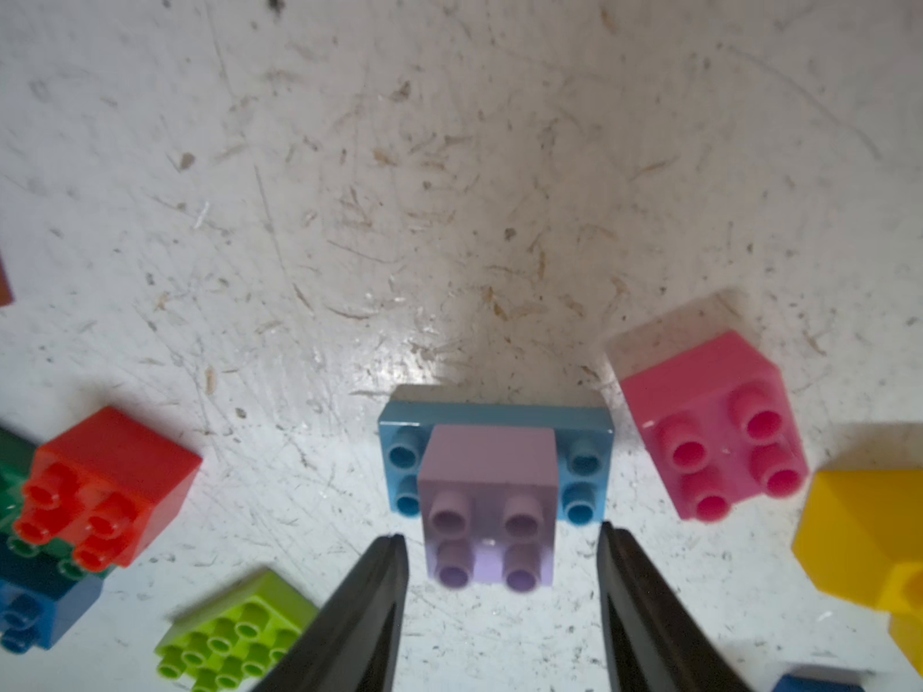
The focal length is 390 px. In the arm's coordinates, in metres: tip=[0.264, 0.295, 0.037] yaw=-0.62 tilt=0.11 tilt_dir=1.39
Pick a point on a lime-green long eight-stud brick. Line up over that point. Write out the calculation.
Lime-green long eight-stud brick: pixel (223, 645)
Going straight down, the gripper lands at: (496, 560)
Offset right in the image ≈ -0.102 m
Offset up in the image ≈ -0.068 m
Image right, in the arm's axes = (cos(yaw), sin(yaw)) = (cos(-0.62), sin(-0.62)) = (0.814, -0.581)
Image up, in the arm's axes = (-sin(yaw), cos(yaw)) = (0.581, 0.814)
Move = offset right × image right + offset up × image up = -0.102 × (0.814, -0.581) + (-0.068) × (0.581, 0.814) = (-0.123, 0.004) m
Target = tip + move = (0.264, 0.295) + (-0.123, 0.004) = (0.141, 0.299) m
Distance to move = √((-0.123)² + 0.004²) = 0.123 m
Already lined up (within 0.02 m)? 0.123 ≥ 0.02, so no
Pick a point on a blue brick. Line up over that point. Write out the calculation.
Blue brick: pixel (408, 419)
Going straight down, the gripper lands at: (496, 560)
Offset right in the image ≈ -0.025 m
Offset up in the image ≈ 0.025 m
Image right, in the arm's axes = (cos(yaw), sin(yaw)) = (cos(-0.62), sin(-0.62)) = (0.814, -0.581)
Image up, in the arm's axes = (-sin(yaw), cos(yaw)) = (0.581, 0.814)
Move = offset right × image right + offset up × image up = -0.025 × (0.814, -0.581) + 0.025 × (0.581, 0.814) = (-0.006, 0.035) m
Target = tip + move = (0.264, 0.295) + (-0.006, 0.035) = (0.258, 0.330) m
Distance to move = √((-0.006)² + 0.035²) = 0.036 m
Already lined up (within 0.02 m)? 0.036 ≥ 0.02, so no
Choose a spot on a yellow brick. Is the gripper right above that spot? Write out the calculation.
Yellow brick: pixel (896, 546)
Going straight down, the gripper lands at: (496, 560)
Offset right in the image ≈ 0.095 m
Offset up in the image ≈ 0.004 m
Image right, in the arm's axes = (cos(yaw), sin(yaw)) = (cos(-0.62), sin(-0.62)) = (0.814, -0.581)
Image up, in the arm's axes = (-sin(yaw), cos(yaw)) = (0.581, 0.814)
Move = offset right × image right + offset up × image up = 0.095 × (0.814, -0.581) + 0.004 × (0.581, 0.814) = (0.080, -0.052) m
Target = tip + move = (0.264, 0.295) + (0.080, -0.052) = (0.344, 0.243) m
Distance to move = √(0.080² + (-0.052)²) = 0.095 m
Lined up (within 0.02 m)? 0.095 ≥ 0.02, so no
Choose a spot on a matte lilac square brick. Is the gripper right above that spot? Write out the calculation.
Matte lilac square brick: pixel (488, 479)
Going straight down, the gripper lands at: (496, 560)
Offset right in the image ≈ -0.002 m
Offset up in the image ≈ 0.022 m
Image right, in the arm's axes = (cos(yaw), sin(yaw)) = (cos(-0.62), sin(-0.62)) = (0.814, -0.581)
Image up, in the arm's axes = (-sin(yaw), cos(yaw)) = (0.581, 0.814)
Move = offset right × image right + offset up × image up = -0.002 × (0.814, -0.581) + 0.022 × (0.581, 0.814) = (0.011, 0.019) m
Target = tip + move = (0.264, 0.295) + (0.011, 0.019) = (0.275, 0.314) m
Distance to move = √(0.011² + 0.019²) = 0.022 m
Lined up (within 0.02 m)? 0.022 ≥ 0.02, so no
